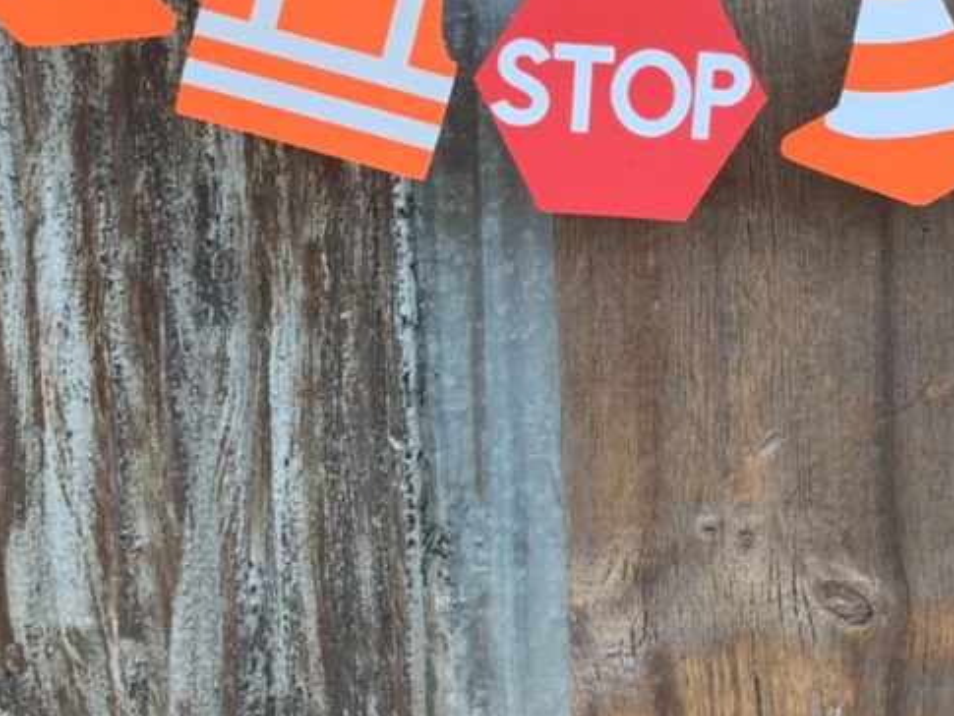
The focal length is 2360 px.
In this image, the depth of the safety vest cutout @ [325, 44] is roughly 1.4 m.
